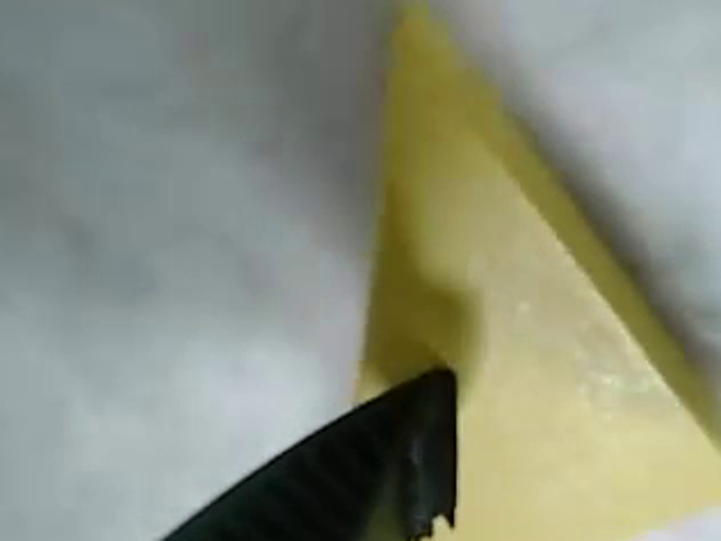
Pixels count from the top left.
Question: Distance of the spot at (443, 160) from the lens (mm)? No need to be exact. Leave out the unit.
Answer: 106

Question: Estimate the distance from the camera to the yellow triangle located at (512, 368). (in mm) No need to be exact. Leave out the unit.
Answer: 120

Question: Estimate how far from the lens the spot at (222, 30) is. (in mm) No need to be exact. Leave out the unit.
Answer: 105

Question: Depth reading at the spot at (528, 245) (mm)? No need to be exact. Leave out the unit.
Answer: 109

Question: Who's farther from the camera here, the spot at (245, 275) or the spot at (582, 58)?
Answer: spot at (245, 275)

